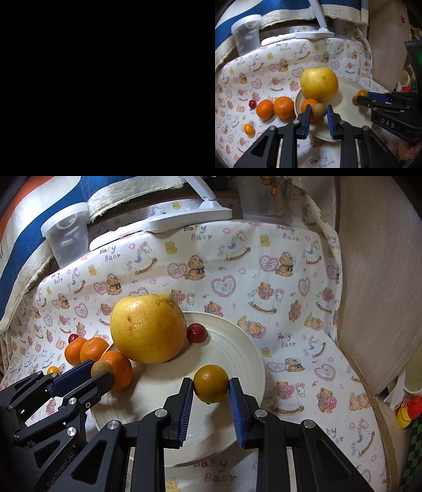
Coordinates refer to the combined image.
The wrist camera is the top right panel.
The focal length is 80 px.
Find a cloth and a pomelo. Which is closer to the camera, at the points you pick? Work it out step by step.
Cloth: pixel (266, 72), depth ≈ 18.4 cm
Pomelo: pixel (319, 84), depth ≈ 14.7 cm
Depths: 14.7 < 18.4
Answer: pomelo
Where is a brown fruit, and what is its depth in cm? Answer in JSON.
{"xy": [319, 110], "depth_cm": 11.5}
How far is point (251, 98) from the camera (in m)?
0.183
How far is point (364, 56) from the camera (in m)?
0.316
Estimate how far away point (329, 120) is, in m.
0.089
